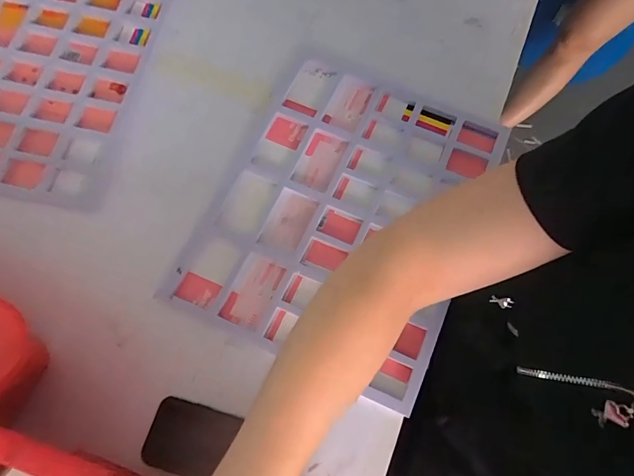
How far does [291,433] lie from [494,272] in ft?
0.562

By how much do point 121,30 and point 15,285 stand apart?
415 mm

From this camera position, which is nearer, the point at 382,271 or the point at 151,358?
the point at 382,271

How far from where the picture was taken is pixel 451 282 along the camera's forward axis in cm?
27.2

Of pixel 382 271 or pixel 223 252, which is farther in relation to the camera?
pixel 223 252

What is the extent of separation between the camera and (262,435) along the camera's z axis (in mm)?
284

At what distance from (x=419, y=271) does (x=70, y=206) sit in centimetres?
52.3

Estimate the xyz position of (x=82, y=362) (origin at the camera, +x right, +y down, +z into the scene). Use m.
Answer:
(-0.289, 0.154, 0.539)

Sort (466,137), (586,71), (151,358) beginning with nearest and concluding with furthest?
(151,358)
(466,137)
(586,71)

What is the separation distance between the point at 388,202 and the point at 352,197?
0.168ft

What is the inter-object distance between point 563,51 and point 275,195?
994mm

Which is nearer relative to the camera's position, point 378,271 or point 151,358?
point 378,271

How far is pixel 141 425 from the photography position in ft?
1.643

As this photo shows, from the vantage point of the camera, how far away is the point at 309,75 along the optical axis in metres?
0.638

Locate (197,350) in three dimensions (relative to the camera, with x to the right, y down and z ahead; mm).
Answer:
(-146, 139, 526)

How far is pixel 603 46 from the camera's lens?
1.074 m

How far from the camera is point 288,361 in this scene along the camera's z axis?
11.80 inches

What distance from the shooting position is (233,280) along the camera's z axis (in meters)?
0.554

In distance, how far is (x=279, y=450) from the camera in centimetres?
27.6

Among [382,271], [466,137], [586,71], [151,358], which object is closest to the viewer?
[382,271]

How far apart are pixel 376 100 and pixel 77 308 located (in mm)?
496

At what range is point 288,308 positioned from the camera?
53.2 cm

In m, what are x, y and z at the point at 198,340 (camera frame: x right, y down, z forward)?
(-0.146, 0.127, 0.529)
